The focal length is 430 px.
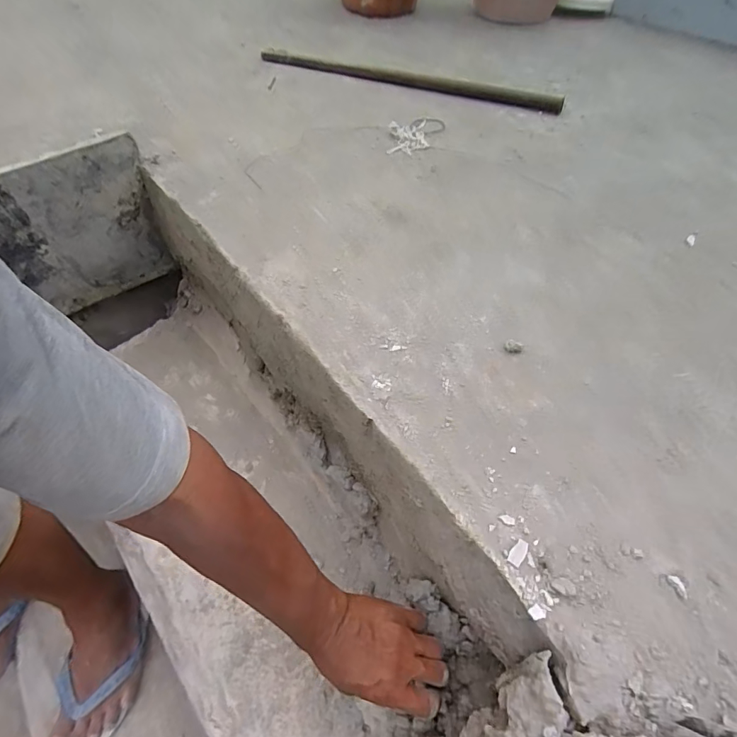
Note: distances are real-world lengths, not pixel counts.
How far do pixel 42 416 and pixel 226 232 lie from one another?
39.9 cm

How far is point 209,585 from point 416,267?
0.461 metres

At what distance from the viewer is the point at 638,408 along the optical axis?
401mm

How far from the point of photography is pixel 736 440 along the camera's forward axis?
1.270ft

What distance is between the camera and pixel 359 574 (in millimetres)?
537

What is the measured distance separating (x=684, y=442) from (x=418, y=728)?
1.233 ft

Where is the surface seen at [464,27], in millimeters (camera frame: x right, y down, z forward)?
(227, -801, 1012)

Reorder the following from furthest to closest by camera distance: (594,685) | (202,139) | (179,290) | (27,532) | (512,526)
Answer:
(179,290), (202,139), (27,532), (512,526), (594,685)

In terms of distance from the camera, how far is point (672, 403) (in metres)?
0.406

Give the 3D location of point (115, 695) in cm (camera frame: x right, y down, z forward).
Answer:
(-35.5, 45.8, 61.3)

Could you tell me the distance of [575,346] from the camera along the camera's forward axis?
0.444 metres

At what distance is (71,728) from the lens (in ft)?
1.963

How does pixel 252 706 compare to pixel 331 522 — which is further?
pixel 331 522

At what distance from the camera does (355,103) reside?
0.807 m

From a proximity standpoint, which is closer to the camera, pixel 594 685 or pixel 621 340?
pixel 594 685

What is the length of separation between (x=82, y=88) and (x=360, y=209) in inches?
25.13

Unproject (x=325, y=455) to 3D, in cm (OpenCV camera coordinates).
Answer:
(-5.5, 11.2, 55.9)

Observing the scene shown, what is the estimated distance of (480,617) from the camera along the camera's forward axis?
367mm

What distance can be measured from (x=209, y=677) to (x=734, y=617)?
1.637 ft

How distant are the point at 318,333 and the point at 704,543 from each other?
0.374 m

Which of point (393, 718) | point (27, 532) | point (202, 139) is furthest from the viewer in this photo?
point (202, 139)

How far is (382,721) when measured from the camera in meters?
0.448

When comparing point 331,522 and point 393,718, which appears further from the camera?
point 331,522
